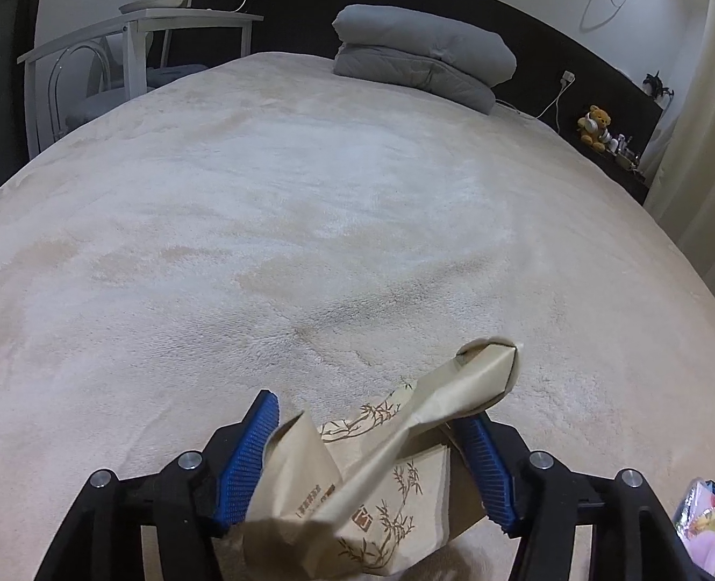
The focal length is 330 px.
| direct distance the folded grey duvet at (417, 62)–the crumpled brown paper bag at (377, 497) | 129.3 centimetres. |
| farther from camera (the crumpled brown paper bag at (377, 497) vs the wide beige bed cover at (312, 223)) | The wide beige bed cover. |
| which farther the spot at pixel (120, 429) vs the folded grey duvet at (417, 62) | The folded grey duvet at (417, 62). |
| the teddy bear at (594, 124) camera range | 133.6 centimetres. |
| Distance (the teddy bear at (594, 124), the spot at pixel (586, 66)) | 35.0 centimetres. |
